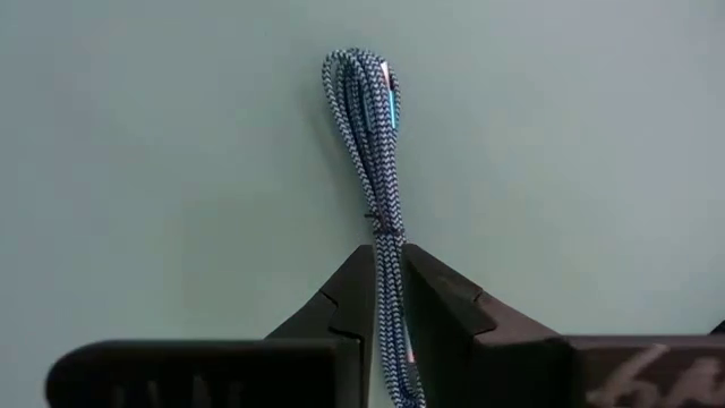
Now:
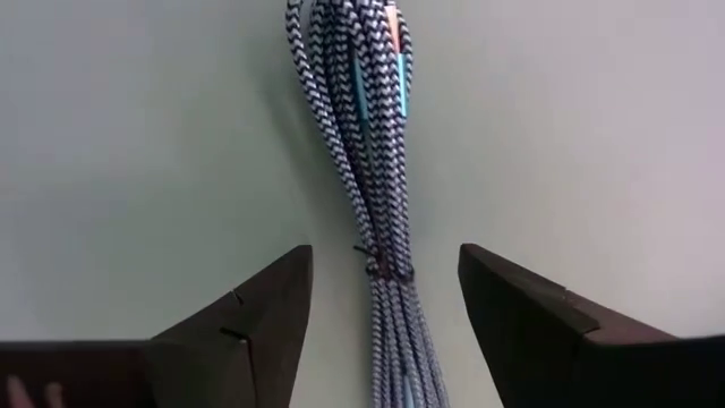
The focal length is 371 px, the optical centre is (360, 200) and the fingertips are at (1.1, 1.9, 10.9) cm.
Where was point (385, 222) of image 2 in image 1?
[383, 193]
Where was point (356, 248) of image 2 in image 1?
[366, 215]
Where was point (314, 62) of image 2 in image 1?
[338, 97]
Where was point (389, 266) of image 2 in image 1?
[386, 224]
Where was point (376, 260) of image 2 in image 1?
[379, 221]
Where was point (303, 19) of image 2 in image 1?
[332, 72]
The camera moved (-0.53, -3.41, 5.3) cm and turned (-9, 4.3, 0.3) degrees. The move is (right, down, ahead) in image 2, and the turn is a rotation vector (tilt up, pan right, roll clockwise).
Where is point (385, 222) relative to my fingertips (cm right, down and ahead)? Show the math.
Same point in image 1: (383, 193)
Lens distortion: small
With the camera's turn undone = (383, 193) rotated by (9, -4.3, -0.3) degrees = (355, 134)
Parallax in y = 134 - 222 = -88 px
Pixels from centre = 134 - 200 = -66 px
Depth = (focal length · move down - pixels from centre · move ahead) / parallax = (371 · (-3.41) - (-66) · 5.3) / (-88) = (-1265.11 - (-349.8)) / (-88) = -915.31 / (-88) = 10.4 cm
Right of the camera = (x - centre x) · depth / focal length = (385 - 360) · 10.4 / 371 = 0.7 cm
Down from the camera = (y - centre y) · depth / focal length = (222 - 200) · 10.4 / 371 = 0.6 cm
Offset = (right, down, depth) - fingertips = (0.7, 0.6, 10.4) - (1.1, 1.9, 10.9) = (-0.4, -1.3, -0.5) cm
Between the fingers? maybe
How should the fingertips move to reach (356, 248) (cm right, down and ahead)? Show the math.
Same point in image 1: (366, 215)
Lens distortion: small
With the camera's turn undone = (366, 215) rotated by (9, -4.3, -0.3) degrees = (338, 157)
Parallax in y = 157 - 248 = -91 px
Pixels from centre = 157 - 200 = -43 px
Depth = (focal length · move down - pixels from centre · move ahead) / parallax = (371 · (-3.41) - (-43) · 5.3) / (-91) = (-1265.11 - (-227.9)) / (-91) = -1037.21 / (-91) = 11.4 cm
Right of the camera = (x - centre x) · depth / focal length = (356 - 360) · 11.4 / 371 = -0.1 cm
Down from the camera = (y - centre y) · depth / focal length = (248 - 200) · 11.4 / 371 = 1.5 cm
Offset = (right, down, depth) - fingertips = (-0.1, 1.5, 11.4) - (1.1, 1.9, 10.9) = (-1.2, -0.4, 0.5) cm
Between the fingers? maybe
